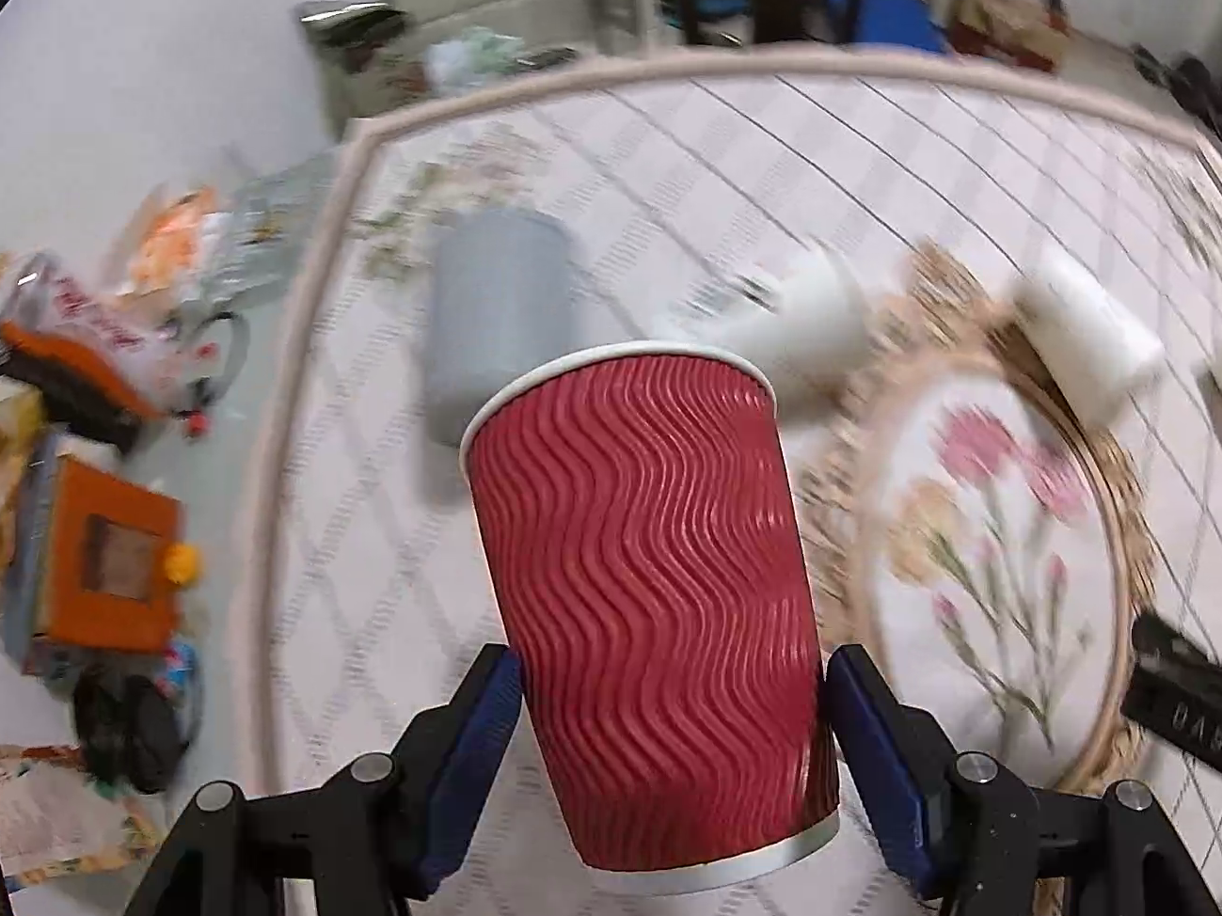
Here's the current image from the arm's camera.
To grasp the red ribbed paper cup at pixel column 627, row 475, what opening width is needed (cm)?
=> 5.9 cm
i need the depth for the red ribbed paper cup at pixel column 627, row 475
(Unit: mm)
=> 102 mm
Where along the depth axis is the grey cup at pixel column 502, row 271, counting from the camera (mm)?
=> 239 mm
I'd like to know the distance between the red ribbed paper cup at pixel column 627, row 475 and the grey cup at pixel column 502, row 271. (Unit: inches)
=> 7.2 in
